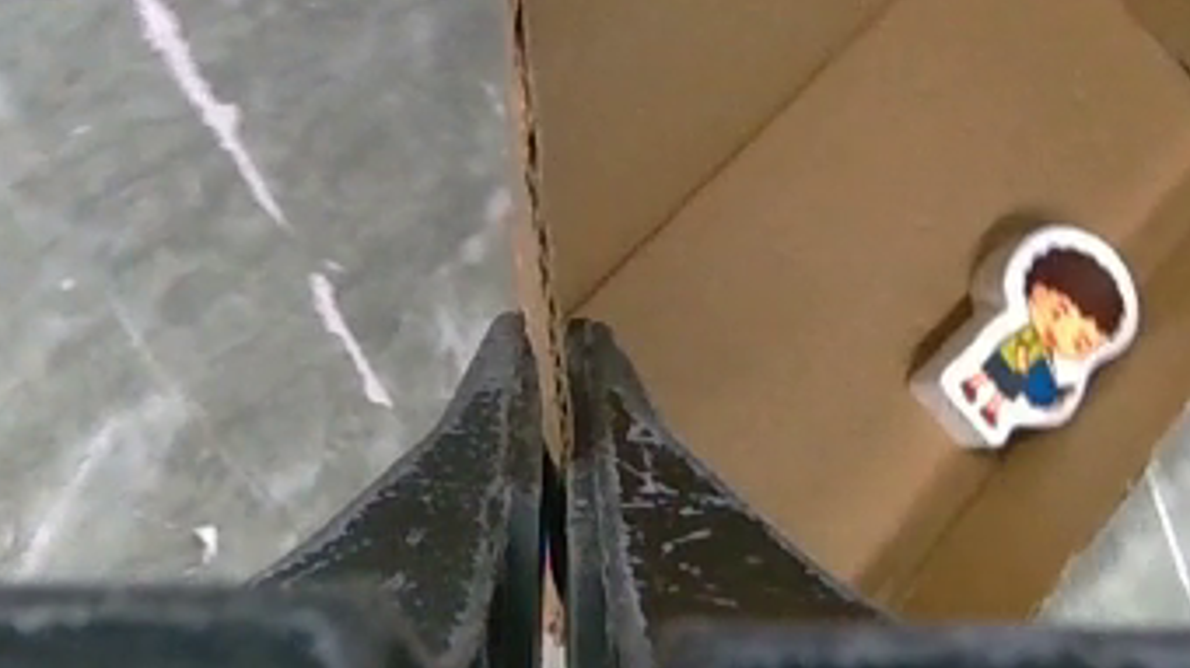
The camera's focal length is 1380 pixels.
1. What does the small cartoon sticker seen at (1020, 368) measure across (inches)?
Around 1.0 inches
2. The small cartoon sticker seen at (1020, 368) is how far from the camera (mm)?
Around 280 millimetres
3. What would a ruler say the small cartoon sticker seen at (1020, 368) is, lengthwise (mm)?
Around 51 millimetres
